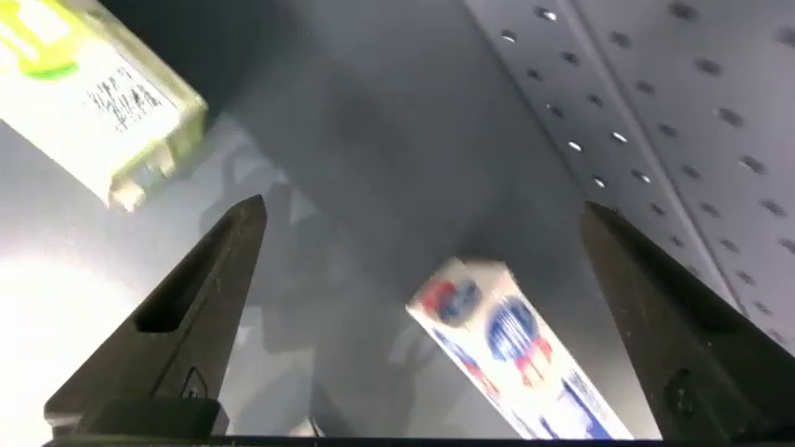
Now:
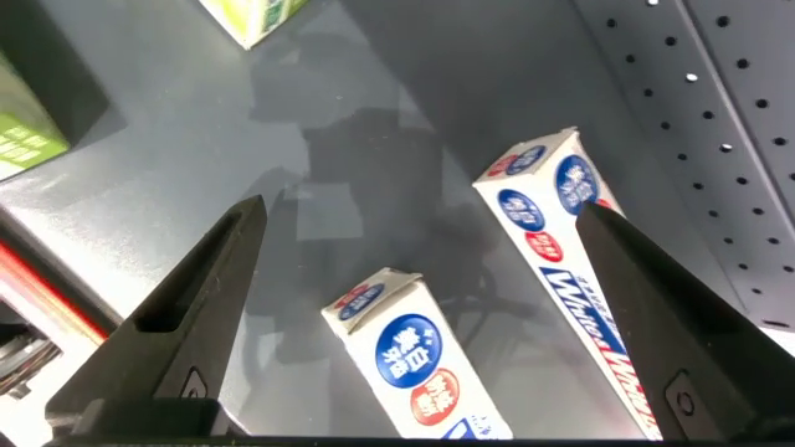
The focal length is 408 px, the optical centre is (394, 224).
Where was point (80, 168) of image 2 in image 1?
out of view
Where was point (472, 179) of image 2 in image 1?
[406, 297]
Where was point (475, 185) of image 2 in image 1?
[408, 308]
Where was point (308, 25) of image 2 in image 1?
[208, 163]
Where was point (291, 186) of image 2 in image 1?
hidden
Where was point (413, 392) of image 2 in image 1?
out of view
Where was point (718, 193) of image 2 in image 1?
hidden
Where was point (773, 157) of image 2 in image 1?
[721, 255]
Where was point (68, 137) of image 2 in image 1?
out of view
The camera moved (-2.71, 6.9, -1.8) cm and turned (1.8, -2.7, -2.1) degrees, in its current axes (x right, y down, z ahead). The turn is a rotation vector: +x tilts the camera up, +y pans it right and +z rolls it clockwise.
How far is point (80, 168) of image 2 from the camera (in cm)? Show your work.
In image 1: out of view, so can't triangulate
Depth ≈ 15.3 cm
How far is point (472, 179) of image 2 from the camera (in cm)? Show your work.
In image 1: (406, 297)
Lens distortion: small
With the camera's turn undone = (406, 297) rotated by (-1.8, 2.7, 2.1) degrees = (422, 311)
Parallax in y = 311 - 179 = 132 px
Pixels from centre = 311 - 224 = 87 px
Depth = (focal length × move down - pixels from centre × move ahead) / parallax = (408 × 6.9 - 87 × (-1.8)) / 132 = (2815.2 - (-156.6)) / 132 = 2971.8 / 132 = 22.5 cm
